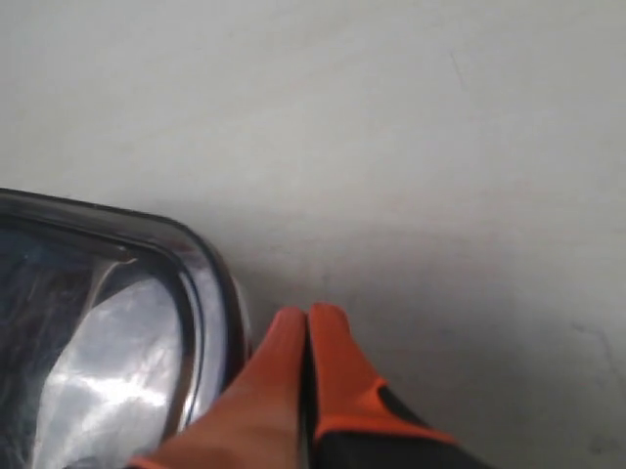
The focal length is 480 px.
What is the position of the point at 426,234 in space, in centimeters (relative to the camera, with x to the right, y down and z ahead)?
(4.2, 0.7, 17.4)

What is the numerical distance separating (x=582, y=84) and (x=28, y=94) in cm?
35.9

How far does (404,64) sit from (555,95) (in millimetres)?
60

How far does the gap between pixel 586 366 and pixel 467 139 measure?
0.084 metres

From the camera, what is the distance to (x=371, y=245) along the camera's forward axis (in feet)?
0.604

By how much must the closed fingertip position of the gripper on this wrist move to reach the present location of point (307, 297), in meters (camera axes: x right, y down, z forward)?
(-0.001, 0.001, 0.071)

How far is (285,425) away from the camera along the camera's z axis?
0.225 feet

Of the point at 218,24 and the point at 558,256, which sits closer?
the point at 558,256

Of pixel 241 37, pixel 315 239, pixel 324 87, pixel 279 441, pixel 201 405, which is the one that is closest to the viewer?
pixel 279 441

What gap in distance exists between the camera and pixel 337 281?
0.186 meters

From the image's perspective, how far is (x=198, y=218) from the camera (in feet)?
0.770

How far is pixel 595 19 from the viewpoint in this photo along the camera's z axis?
167 millimetres

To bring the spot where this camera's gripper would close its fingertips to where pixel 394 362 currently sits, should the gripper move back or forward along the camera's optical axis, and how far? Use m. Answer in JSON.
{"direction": "forward", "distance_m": 0.046}

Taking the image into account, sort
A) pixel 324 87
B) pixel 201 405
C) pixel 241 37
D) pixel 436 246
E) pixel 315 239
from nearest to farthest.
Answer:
pixel 201 405
pixel 436 246
pixel 315 239
pixel 324 87
pixel 241 37

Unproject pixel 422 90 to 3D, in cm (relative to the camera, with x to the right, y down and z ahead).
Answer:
(4.4, -5.0, 19.3)

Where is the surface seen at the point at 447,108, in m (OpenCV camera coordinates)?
(0.052, -0.040, 0.185)

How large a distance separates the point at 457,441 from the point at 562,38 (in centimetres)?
14.0

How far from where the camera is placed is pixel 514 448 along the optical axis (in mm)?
142

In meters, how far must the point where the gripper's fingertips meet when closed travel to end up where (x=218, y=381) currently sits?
0.024

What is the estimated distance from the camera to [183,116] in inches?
10.34

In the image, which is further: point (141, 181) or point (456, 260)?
point (141, 181)

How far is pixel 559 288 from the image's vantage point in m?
0.148

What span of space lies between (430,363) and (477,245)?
43mm

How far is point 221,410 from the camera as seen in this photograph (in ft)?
0.237

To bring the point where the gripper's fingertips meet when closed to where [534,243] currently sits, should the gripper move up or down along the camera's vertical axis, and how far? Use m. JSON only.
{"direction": "up", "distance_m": 0.022}
